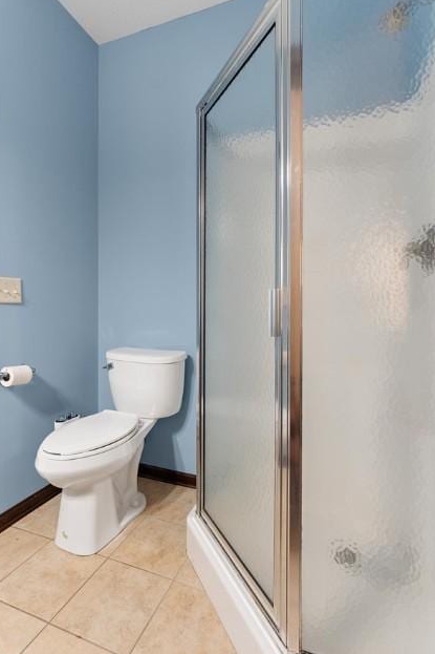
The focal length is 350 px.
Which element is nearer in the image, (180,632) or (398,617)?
(398,617)

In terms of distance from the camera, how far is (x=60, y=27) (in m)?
1.66

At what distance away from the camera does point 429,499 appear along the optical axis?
0.78m

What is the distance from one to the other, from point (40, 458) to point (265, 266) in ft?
3.44

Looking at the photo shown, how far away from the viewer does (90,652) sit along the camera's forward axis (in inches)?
38.8

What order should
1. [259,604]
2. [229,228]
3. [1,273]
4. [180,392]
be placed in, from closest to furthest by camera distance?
[259,604] → [229,228] → [1,273] → [180,392]

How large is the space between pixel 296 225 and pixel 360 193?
6.2 inches

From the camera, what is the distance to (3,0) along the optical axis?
1366 mm

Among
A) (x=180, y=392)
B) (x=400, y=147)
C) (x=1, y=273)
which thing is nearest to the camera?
(x=400, y=147)

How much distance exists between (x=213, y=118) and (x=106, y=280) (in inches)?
42.7

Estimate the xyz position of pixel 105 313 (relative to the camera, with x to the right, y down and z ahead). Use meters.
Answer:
(-0.66, -0.09, 2.01)

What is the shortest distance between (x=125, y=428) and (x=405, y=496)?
1035 mm

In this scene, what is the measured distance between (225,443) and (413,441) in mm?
618

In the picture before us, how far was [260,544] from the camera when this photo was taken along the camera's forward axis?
1.01 m

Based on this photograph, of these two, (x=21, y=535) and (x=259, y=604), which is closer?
(x=259, y=604)

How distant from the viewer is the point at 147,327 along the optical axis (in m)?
1.91

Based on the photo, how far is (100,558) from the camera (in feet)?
4.39

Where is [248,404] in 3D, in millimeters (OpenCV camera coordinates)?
(96, 236, 1088)

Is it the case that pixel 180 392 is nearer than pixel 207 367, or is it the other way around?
pixel 207 367

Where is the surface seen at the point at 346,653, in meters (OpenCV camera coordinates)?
(0.29, 0.74, 0.84)

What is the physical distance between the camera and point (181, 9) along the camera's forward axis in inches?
67.4

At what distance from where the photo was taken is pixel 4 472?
58.5 inches

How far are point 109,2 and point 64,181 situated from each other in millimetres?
916
